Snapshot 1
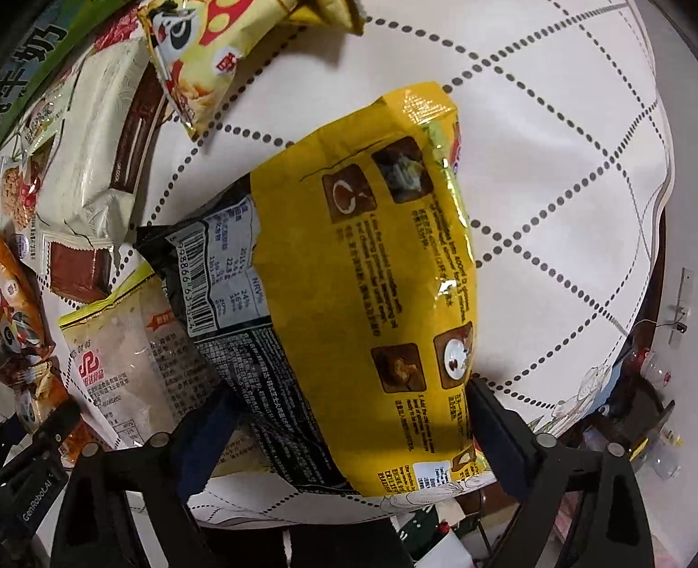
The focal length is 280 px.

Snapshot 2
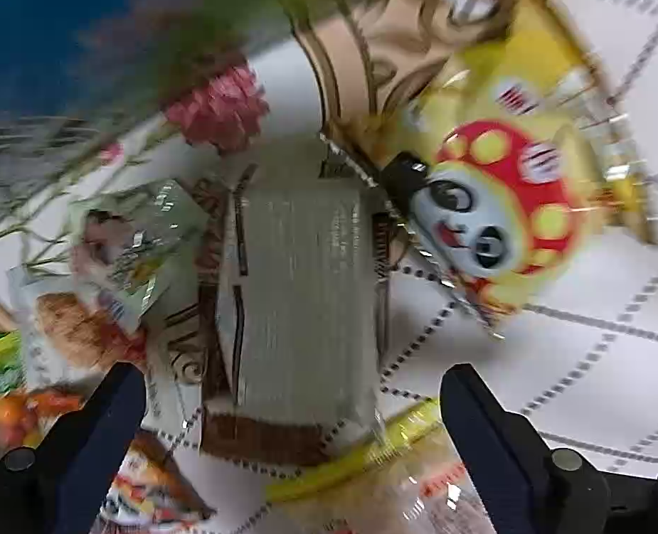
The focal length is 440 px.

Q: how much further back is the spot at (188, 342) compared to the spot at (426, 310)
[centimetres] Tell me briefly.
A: Roughly 2.4cm.
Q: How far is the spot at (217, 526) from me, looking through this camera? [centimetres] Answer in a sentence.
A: I'd estimate 20.7cm.
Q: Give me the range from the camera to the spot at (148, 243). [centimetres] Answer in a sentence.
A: The camera is 17.4cm from the spot at (148, 243).
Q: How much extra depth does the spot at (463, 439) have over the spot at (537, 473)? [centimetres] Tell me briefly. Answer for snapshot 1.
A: Something like 3.6cm.
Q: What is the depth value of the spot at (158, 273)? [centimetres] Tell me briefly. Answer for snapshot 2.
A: Looks like 17.9cm.
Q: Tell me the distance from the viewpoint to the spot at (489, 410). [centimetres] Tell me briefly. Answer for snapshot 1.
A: 7.9cm or so.
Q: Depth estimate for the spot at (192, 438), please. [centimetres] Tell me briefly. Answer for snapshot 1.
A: Depth: 6.5cm.
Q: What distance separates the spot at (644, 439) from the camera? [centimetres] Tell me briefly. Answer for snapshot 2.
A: Somewhere near 15.0cm.
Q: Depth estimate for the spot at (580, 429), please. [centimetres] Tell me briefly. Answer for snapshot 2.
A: Around 15.8cm.
